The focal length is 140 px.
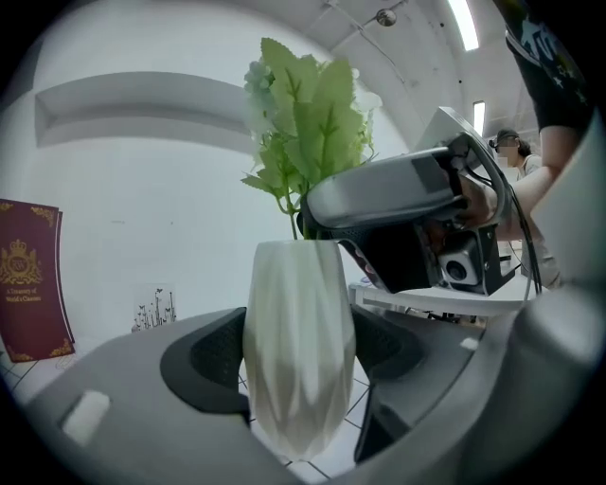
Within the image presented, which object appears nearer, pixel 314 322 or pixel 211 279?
pixel 314 322

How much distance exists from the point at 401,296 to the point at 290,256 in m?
0.734

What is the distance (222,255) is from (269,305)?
41.7 centimetres

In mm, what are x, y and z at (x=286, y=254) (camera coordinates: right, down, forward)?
(-7, 7, 68)

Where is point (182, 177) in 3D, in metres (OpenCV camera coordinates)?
(-0.367, -0.195, 0.343)

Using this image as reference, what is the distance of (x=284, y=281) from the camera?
0.064 metres

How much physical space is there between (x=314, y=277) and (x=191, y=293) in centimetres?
45.0

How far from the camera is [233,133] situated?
0.442 m

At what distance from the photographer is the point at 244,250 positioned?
17.88 inches

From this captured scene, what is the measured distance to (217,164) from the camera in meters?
0.410

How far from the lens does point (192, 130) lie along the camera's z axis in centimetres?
35.1

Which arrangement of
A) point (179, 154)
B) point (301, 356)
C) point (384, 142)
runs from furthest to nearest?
point (384, 142), point (179, 154), point (301, 356)

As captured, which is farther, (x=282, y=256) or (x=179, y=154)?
(x=179, y=154)

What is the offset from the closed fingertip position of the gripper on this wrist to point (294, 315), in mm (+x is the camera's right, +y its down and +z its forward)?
(-11, -20, -52)

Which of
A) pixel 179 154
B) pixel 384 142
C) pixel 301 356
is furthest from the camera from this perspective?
pixel 384 142

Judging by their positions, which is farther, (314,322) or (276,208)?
(276,208)

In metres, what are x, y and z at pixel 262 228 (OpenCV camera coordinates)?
(-0.137, -0.043, 0.498)

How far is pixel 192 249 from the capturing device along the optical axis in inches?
14.11

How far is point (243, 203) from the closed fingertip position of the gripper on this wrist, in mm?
446

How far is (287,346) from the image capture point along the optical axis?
0.179 feet

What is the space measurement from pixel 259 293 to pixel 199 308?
1.432 ft

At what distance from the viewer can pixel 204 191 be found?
1.269 feet

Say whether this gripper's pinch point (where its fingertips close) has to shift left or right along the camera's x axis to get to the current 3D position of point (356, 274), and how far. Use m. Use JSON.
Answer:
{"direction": "right", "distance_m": 0.331}

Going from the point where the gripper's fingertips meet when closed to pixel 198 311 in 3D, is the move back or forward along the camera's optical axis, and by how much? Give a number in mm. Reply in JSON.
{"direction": "forward", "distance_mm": 234}

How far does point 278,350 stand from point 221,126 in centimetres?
67.0

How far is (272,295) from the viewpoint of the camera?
0.063 m

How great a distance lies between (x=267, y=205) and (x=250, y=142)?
0.271m
